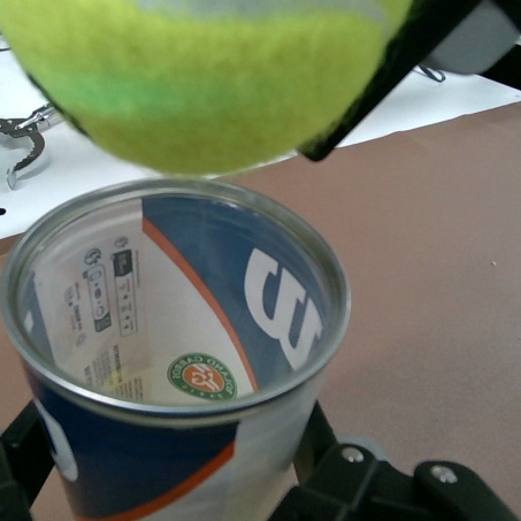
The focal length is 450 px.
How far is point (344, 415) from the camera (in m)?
0.312
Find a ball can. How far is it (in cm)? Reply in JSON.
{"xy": [181, 349], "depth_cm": 17.1}
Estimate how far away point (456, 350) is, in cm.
37.0
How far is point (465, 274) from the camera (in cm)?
44.9
